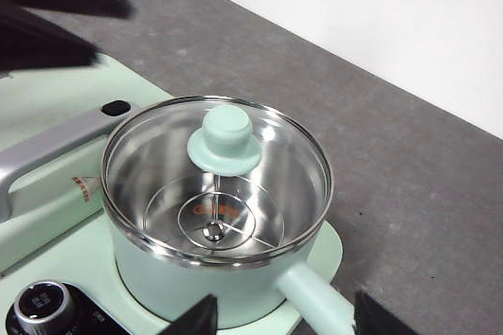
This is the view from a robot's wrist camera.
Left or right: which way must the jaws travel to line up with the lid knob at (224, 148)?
Confirmed: left.
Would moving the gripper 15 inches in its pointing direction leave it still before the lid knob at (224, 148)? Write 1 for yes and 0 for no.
0
